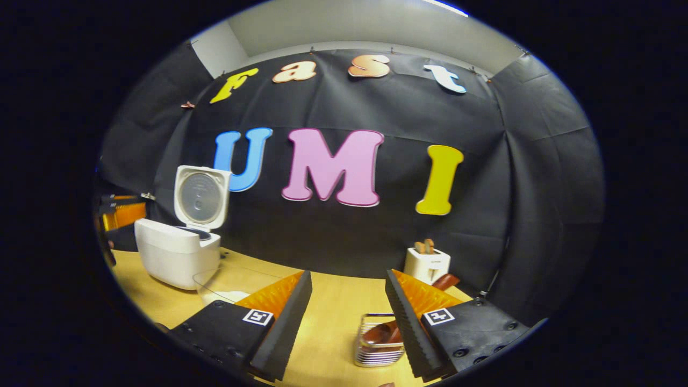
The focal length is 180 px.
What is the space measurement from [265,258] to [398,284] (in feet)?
2.38

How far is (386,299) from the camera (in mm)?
447

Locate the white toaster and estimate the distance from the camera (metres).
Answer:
[427, 266], 0.438 metres

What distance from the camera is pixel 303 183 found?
61.0 cm

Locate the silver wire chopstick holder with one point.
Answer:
(376,349)

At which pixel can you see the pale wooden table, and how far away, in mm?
(333, 301), 425 mm

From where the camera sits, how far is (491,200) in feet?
1.71

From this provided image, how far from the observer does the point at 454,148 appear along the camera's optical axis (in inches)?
22.05

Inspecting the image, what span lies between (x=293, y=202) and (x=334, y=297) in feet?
1.32

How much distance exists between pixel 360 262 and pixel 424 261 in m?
0.27

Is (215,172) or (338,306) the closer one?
(338,306)

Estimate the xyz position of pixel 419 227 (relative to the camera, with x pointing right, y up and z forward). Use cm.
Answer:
(27.9, -12.5, 60.8)

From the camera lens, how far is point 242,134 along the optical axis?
2.001 feet

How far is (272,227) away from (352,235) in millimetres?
320

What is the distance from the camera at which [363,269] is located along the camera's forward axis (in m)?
0.64

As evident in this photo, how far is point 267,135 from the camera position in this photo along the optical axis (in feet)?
1.99

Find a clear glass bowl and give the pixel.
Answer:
(223, 285)

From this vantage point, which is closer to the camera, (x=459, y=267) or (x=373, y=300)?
(x=373, y=300)

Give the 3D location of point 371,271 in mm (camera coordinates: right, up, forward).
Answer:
(101, -333, 639)

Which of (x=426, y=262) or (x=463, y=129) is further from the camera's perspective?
(x=463, y=129)

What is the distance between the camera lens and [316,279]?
22.82 inches
